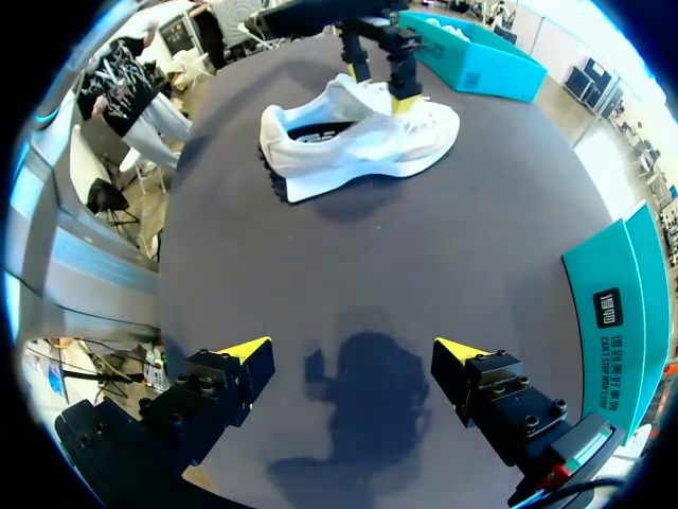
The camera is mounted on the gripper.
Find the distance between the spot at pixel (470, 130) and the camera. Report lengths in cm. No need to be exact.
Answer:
32cm
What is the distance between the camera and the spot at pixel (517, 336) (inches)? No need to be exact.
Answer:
9in
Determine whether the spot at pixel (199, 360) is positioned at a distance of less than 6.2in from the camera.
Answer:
Yes
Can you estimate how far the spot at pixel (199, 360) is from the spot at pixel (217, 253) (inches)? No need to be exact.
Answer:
10in
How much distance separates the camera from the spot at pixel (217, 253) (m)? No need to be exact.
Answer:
0.27m
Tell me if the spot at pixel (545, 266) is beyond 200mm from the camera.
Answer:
Yes
